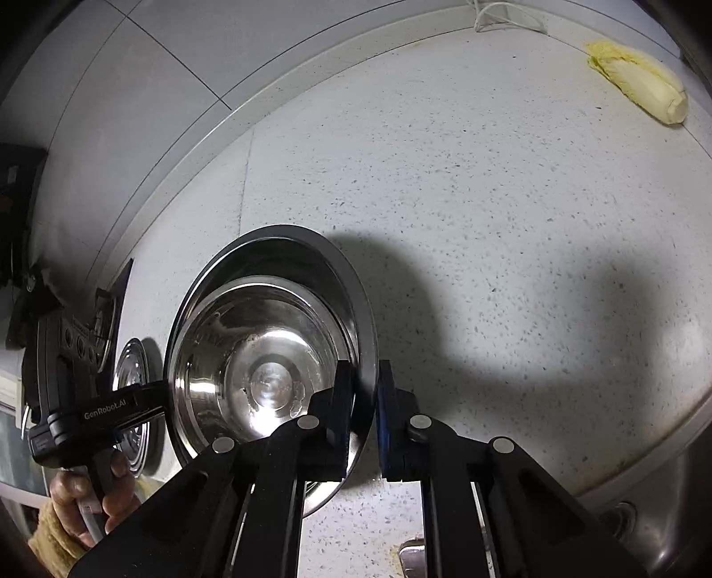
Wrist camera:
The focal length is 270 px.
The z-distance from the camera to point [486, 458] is 6 centimeters.
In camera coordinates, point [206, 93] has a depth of 33 centimeters.
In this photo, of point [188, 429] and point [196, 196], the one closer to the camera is point [188, 429].
